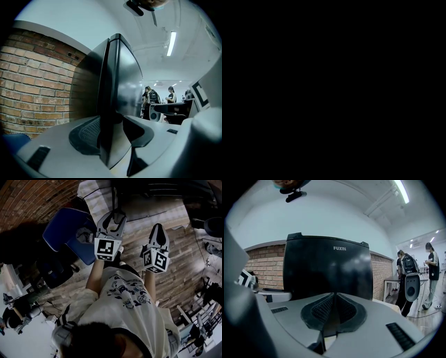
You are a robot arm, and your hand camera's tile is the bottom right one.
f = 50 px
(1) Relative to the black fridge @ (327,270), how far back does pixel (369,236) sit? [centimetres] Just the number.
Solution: 74.9
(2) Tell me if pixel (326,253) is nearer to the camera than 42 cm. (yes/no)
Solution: Yes.
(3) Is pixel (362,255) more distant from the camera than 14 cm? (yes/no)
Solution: Yes.
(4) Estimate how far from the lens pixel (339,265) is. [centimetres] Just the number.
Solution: 19.5
